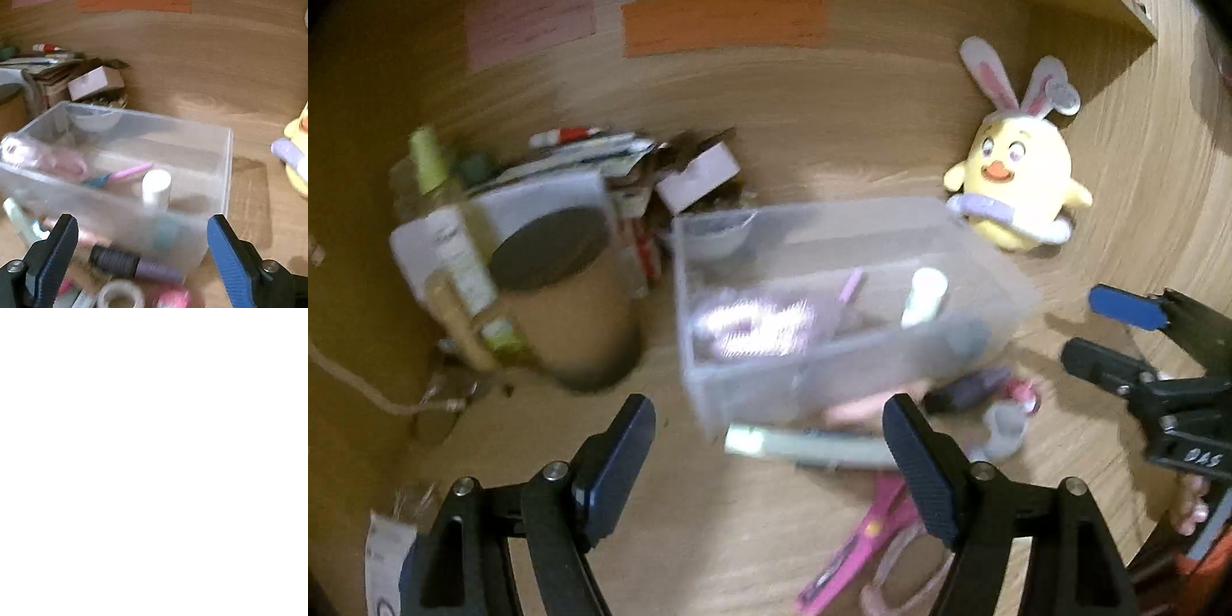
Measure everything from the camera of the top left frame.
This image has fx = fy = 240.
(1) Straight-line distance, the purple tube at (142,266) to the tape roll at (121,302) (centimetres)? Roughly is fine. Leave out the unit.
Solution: 4
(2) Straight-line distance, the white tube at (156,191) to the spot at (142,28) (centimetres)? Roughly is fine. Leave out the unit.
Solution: 28
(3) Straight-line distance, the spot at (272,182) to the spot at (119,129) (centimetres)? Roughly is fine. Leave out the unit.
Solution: 24
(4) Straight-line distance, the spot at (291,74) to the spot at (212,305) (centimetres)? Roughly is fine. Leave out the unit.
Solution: 34
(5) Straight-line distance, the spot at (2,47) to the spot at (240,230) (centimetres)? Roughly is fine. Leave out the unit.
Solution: 58
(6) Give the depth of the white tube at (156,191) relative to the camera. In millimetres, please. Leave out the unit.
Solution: 233
